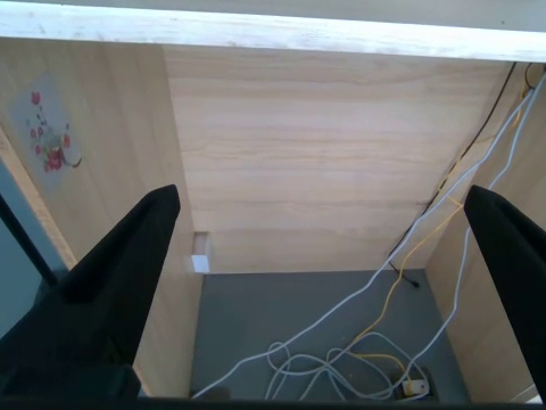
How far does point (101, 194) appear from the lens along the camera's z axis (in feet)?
1.460

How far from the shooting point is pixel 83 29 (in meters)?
0.217

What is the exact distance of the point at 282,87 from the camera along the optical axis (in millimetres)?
711

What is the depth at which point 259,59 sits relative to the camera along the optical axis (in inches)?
26.42

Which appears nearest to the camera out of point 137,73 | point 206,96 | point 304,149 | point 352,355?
point 137,73

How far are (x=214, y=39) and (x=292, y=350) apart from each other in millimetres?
915

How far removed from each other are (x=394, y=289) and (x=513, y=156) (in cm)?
51.0

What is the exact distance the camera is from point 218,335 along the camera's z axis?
1010 millimetres

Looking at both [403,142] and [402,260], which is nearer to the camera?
[403,142]

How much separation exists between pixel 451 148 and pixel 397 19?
2.320 feet

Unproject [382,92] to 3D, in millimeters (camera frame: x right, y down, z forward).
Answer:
(218, -221, 735)

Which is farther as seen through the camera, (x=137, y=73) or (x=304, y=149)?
(x=304, y=149)

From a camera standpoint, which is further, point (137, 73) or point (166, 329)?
point (166, 329)

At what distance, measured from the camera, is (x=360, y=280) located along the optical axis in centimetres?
111.5

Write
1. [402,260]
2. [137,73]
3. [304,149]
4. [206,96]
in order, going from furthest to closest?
[402,260]
[304,149]
[206,96]
[137,73]

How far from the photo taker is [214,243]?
1018 millimetres

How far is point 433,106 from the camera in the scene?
759 millimetres

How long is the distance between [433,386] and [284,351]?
402 millimetres

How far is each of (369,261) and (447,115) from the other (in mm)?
512

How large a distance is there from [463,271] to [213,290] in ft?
2.259

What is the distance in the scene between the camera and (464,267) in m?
0.944

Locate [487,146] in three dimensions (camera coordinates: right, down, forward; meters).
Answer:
(0.487, -0.132, 0.823)

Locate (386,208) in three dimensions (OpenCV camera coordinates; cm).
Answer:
(29.7, 1.3, 96.7)
